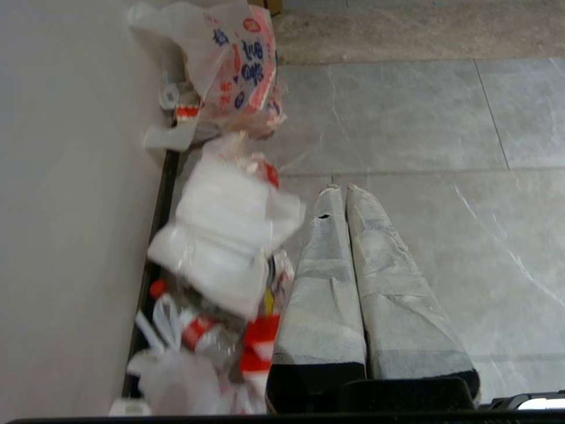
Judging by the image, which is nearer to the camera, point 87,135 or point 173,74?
point 87,135

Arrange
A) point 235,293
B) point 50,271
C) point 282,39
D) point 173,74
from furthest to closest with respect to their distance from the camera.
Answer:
point 282,39, point 173,74, point 235,293, point 50,271

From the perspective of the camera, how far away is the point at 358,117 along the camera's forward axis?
3.161 ft

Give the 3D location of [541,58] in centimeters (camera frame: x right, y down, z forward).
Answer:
(72.3, -43.1, 101.2)

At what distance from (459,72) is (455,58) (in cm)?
5.6

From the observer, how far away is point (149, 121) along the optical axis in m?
0.81

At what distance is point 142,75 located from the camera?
2.581 ft

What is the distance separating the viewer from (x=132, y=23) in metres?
0.73

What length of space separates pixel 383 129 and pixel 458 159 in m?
0.20

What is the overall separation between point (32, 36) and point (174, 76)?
44.4 centimetres

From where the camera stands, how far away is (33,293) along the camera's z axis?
0.47 m

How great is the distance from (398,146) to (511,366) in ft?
1.72

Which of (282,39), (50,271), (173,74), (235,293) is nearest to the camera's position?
(50,271)

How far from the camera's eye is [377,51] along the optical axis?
1.08m

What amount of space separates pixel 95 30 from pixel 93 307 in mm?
427

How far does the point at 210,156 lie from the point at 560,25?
110.6 cm

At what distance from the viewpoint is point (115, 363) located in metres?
0.64

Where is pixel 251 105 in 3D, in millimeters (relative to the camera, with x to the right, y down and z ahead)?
(-68, -235, 854)

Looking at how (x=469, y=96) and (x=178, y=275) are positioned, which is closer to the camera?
(x=178, y=275)

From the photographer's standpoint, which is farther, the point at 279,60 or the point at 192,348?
the point at 279,60

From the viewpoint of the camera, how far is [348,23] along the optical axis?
1147mm

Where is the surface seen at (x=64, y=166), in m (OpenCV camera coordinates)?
(-0.292, -0.060, 0.534)

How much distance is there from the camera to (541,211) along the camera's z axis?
789mm
